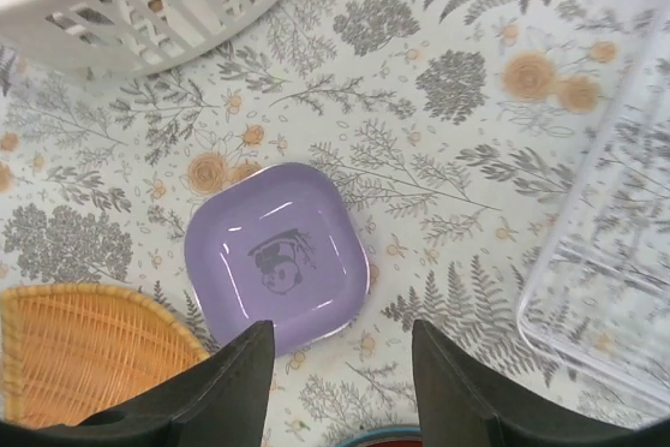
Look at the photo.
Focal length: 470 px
(1) Horizontally speaking, does the orange woven triangular tray seen at <83, 344> need to move left or right to be in the middle of the image? Format: JSON
Solution: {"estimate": "right"}
(2) On screen, must the orange woven triangular tray seen at <83, 344> move down or up to reach the white slotted oval basket seen at <143, 12>? Format: JSON
Solution: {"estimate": "up"}
(3) State whether the gripper appears to the left or right of the white slotted oval basket seen at <143, 12> in the photo. Format: JSON
Solution: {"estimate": "right"}
(4) Would the fingertips stop short of the white slotted oval basket seen at <143, 12> with the gripper advancing 0.1 m? Format: JSON
Solution: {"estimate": true}
